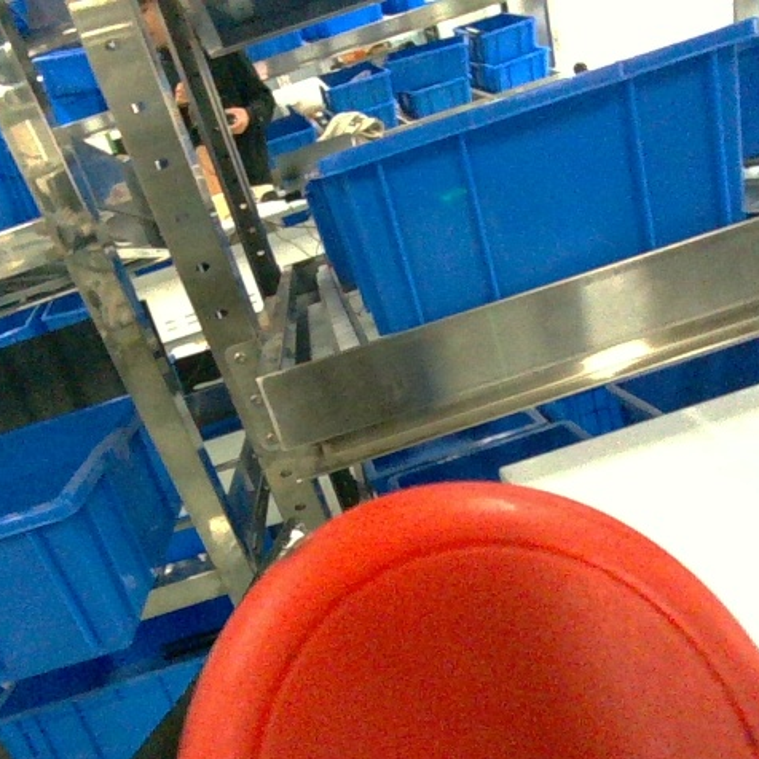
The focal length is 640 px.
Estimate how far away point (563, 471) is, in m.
0.601
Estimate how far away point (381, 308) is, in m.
0.530
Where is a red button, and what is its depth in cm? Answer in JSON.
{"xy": [509, 638], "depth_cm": 8.4}
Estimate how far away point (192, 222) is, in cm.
58.9
